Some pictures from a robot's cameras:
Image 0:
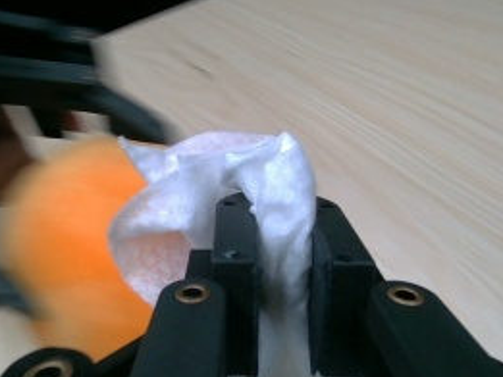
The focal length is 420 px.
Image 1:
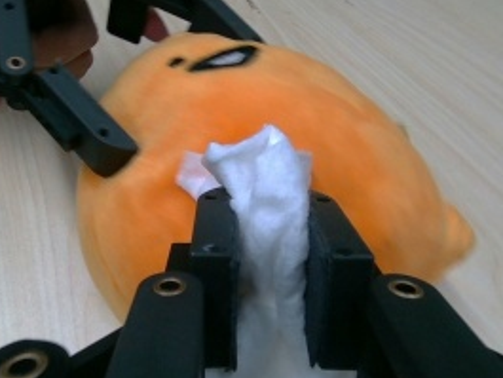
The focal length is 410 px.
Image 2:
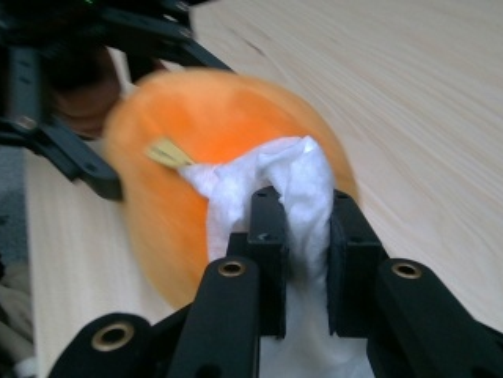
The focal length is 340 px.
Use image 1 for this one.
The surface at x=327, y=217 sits 8.3 cm from the camera.
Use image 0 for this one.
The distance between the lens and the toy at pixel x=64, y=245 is 11.6 cm.
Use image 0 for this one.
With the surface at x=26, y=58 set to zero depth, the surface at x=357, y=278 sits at -9.8 cm.
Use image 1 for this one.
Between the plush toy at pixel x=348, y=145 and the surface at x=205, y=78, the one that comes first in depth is the plush toy at pixel x=348, y=145.
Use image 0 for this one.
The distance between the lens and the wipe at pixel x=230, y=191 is 10.4 cm.
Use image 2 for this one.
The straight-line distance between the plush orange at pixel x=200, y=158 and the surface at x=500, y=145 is 23.9 cm.
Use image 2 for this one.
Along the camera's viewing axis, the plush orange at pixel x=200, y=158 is 12.7 cm out.
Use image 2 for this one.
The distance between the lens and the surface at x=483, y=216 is 21.0 cm.
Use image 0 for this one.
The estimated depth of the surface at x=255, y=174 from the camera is 9.4 cm.
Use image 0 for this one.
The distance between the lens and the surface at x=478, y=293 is 20.6 cm.
